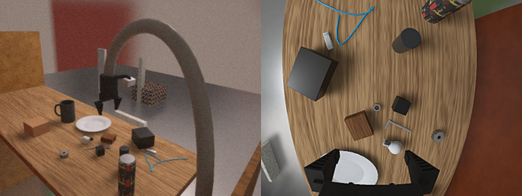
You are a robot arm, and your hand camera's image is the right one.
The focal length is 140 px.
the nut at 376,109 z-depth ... 12.2 inches
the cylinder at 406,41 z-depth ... 8.1 inches
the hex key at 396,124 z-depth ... 12.9 inches
